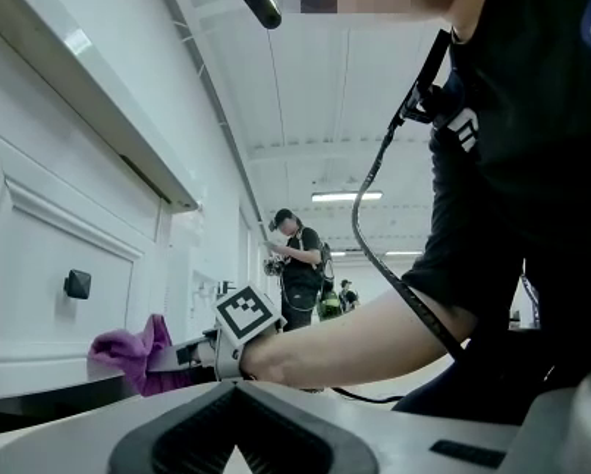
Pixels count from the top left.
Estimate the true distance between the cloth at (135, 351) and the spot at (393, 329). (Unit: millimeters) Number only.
301
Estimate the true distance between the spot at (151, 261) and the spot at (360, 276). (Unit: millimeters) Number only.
6910
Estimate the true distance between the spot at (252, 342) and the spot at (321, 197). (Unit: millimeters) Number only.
3875
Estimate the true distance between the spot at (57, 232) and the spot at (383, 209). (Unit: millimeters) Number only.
5386
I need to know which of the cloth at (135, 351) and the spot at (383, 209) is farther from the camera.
spot at (383, 209)
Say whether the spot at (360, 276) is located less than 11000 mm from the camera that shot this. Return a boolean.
True
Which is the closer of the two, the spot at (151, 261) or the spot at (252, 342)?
spot at (252, 342)
